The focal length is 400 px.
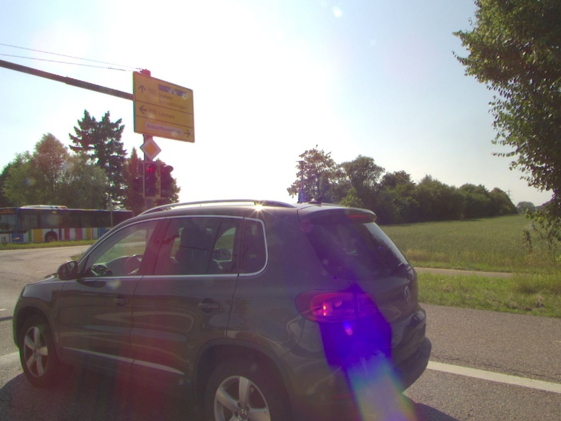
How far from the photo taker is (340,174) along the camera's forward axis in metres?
50.4

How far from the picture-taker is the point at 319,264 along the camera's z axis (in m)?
2.37

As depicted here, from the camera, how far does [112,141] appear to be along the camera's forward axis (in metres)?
63.6

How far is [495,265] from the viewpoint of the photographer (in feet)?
45.8

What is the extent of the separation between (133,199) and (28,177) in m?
15.2

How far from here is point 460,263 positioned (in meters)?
13.5

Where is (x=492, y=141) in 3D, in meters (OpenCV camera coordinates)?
(4.89, -1.54, 8.82)

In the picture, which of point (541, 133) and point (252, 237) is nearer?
point (252, 237)

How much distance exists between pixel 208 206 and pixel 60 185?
4973 cm

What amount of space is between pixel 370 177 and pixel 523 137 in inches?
1532

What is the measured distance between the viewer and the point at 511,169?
9112 mm

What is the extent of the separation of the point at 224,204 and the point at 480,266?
41.1 feet

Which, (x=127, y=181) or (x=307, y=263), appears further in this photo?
(x=127, y=181)

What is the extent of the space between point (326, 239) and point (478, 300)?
248 inches

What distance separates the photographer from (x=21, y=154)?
46.3 meters

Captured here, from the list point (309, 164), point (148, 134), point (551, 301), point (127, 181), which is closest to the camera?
point (551, 301)

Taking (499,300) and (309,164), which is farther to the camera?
(309,164)

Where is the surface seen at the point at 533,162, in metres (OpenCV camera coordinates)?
(5.65, -1.03, 8.46)

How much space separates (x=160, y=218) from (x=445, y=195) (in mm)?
61085

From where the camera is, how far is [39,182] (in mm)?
44156

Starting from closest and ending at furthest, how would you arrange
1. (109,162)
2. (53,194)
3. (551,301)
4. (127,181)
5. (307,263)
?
1. (307,263)
2. (551,301)
3. (53,194)
4. (127,181)
5. (109,162)

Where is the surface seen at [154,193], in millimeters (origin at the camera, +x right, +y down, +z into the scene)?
(-4378, -562, 14263)

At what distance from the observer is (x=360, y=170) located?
159ft
